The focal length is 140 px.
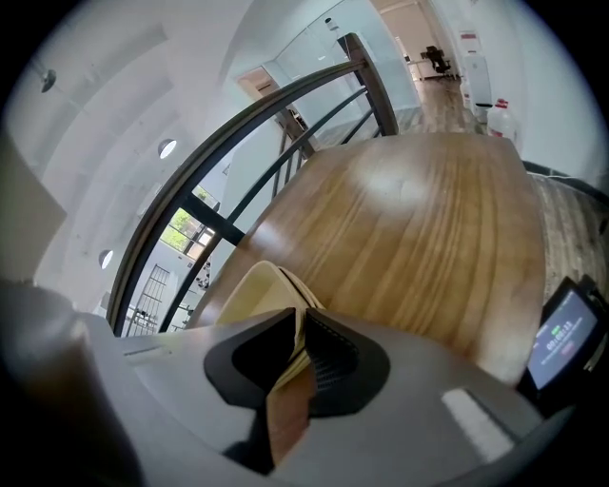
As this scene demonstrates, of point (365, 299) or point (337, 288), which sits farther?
point (337, 288)

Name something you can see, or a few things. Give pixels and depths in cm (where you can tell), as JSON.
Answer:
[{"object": "containers", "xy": [256, 295], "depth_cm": 17.4}, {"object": "small lit screen", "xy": [567, 333]}]

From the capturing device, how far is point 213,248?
1.521 ft

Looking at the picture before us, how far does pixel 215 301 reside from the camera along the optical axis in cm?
34.1

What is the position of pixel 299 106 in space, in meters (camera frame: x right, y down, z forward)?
(-0.060, -3.043, 2.597)

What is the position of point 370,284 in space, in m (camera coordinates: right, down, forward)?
(0.081, 0.054, 0.156)

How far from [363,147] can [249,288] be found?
41.9 cm

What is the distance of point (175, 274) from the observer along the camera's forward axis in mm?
4356

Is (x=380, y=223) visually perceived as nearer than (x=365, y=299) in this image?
No

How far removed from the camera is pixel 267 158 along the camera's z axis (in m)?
1.858

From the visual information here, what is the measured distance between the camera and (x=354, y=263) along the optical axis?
7.24 inches

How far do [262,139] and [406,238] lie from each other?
2270mm

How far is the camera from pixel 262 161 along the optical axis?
1821mm

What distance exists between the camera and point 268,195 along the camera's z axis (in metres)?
1.964

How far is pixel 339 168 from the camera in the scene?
1.116 feet

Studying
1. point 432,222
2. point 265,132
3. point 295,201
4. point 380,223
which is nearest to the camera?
point 432,222

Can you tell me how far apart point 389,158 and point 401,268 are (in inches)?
9.50

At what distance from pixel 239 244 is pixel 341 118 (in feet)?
11.595
